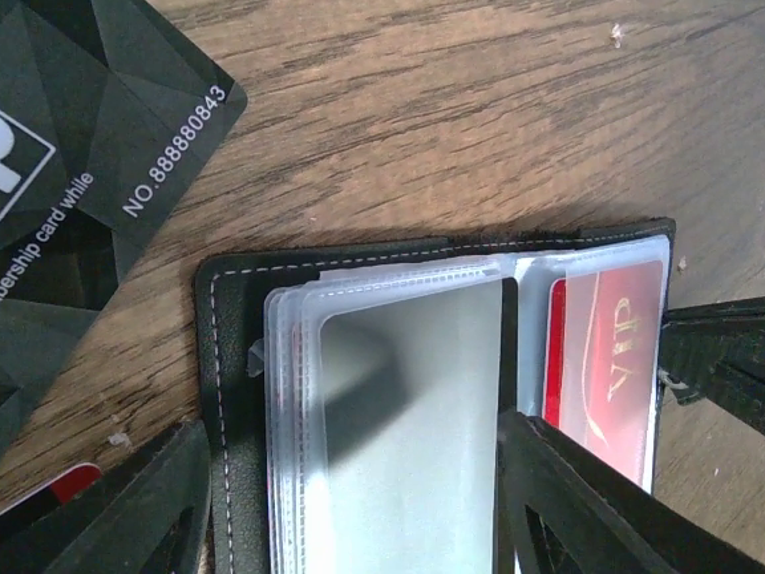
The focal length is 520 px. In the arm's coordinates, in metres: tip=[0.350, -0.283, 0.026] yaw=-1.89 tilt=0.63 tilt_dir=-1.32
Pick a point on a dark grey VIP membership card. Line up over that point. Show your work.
Dark grey VIP membership card: pixel (31, 162)
Where the gripper would land: (346, 440)
Gap right in the image ≈ -0.047 m
Gap up in the image ≈ 0.051 m
Image right, in the arm's axes = (cos(yaw), sin(yaw)) = (cos(-1.89), sin(-1.89)) = (-0.314, -0.949)
Image up, in the arm's axes = (-sin(yaw), cos(yaw)) = (0.949, -0.314)
Move = gap right · image right + gap up · image up = -0.047 · (-0.314, -0.949) + 0.051 · (0.949, -0.314) = (0.063, 0.029) m
Goal = tip + move = (0.350, -0.283) + (0.063, 0.029) = (0.413, -0.254) m
Length of the move = √(0.063² + 0.029²) = 0.069 m
Lined up before moving (within 0.02 m)? 0.069 ≥ 0.02, so no
